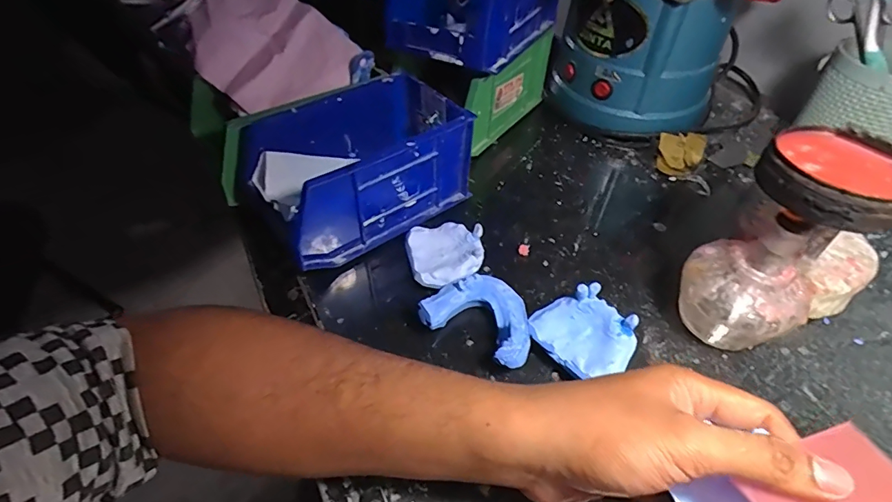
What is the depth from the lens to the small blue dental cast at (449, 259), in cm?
36.5
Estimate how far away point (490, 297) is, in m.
0.312
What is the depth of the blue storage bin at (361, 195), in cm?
38.8
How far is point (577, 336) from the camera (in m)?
0.298
